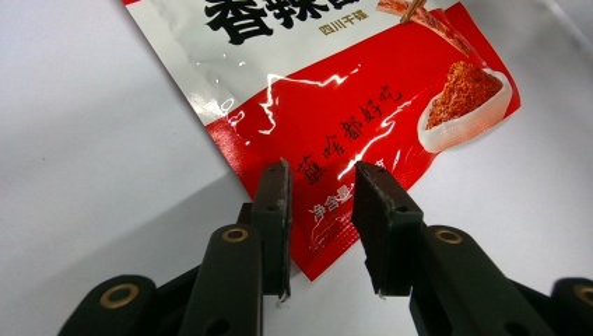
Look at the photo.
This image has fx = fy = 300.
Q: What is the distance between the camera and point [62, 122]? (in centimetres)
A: around 10.1 cm
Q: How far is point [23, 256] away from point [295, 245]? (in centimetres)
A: around 7.9 cm
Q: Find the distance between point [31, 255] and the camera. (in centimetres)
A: around 8.8 cm
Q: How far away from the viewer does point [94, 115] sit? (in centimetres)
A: around 10.5 cm
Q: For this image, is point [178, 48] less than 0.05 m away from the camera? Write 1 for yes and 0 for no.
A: 0
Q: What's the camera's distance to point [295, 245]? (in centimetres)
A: around 9.1 cm
